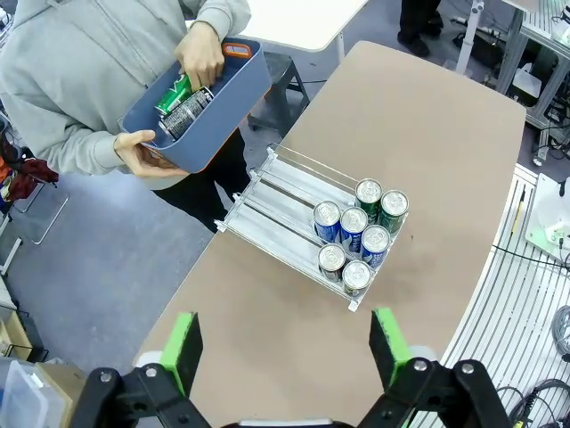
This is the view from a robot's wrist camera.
d(point (400,351), the rack located at (272,209)) - 26.0 in.
point (400,351) vs the rack located at (272,209) nearer - Point (400,351).
point (107,300) distance from lens - 68.0 in.
point (542,193) camera range - 30.0 in.
further back: point (173,263) or point (468,228) - Point (173,263).
point (337,70)-point (356,263) closer to camera - Point (356,263).
